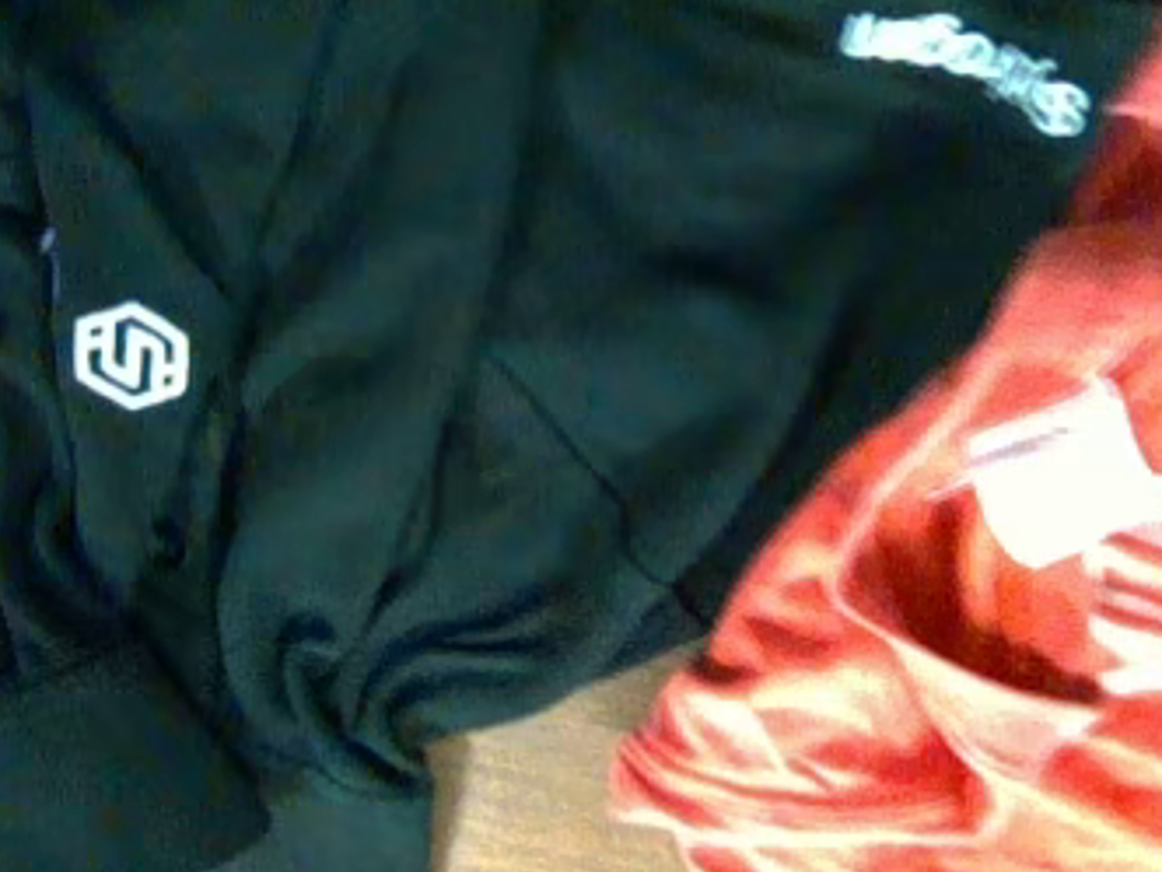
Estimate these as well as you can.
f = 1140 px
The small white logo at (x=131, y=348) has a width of 2.3 cm.
